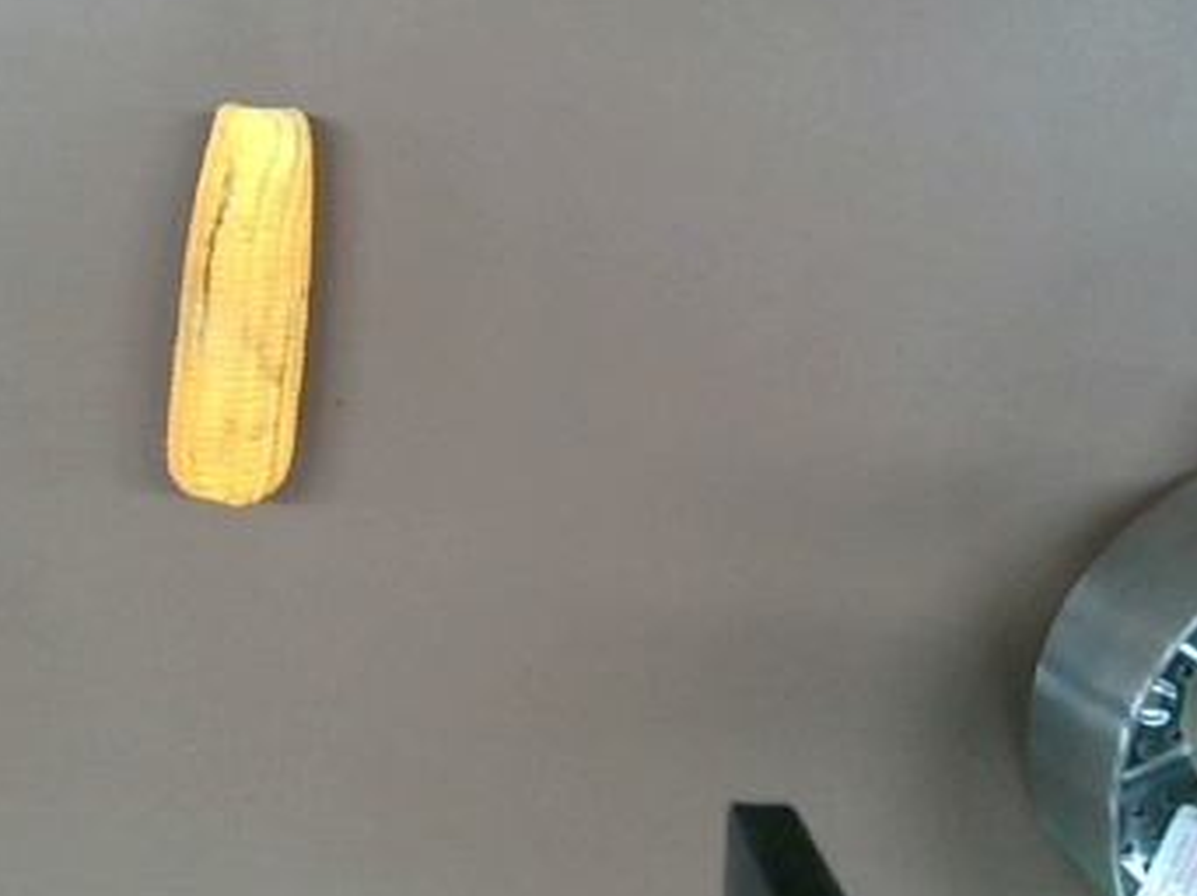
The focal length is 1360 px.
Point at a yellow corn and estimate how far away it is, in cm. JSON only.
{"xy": [246, 285], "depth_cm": 51.1}
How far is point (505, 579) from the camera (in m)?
0.571
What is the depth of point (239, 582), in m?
0.573
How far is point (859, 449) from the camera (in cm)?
56.0
